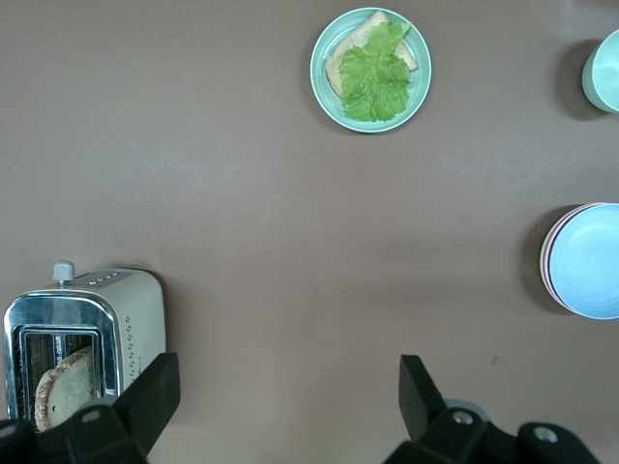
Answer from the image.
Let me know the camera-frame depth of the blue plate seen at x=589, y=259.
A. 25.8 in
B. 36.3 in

A. 25.8 in

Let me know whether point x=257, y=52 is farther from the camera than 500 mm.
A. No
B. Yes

B. Yes

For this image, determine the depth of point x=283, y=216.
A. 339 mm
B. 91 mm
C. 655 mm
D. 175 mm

C. 655 mm

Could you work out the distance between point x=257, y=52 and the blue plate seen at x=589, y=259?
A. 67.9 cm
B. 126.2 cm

A. 67.9 cm

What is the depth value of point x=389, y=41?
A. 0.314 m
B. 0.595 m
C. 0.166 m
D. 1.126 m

B. 0.595 m

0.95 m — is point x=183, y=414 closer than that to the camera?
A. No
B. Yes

B. Yes

